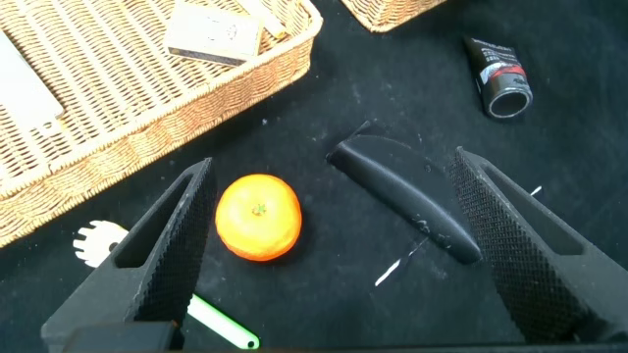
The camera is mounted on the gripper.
point (443,144) vs the orange at (257,216), which is further away
point (443,144)
What is the Euclidean distance between point (63,134) and the orange at (257,216)?
20.8cm
Please determine how far apart point (249,30) and point (423,83) are.
21.8cm
Check which of point (515,169) and point (426,229) is farther from the camera.
point (515,169)
what depth is point (249,30) at
34.8cm
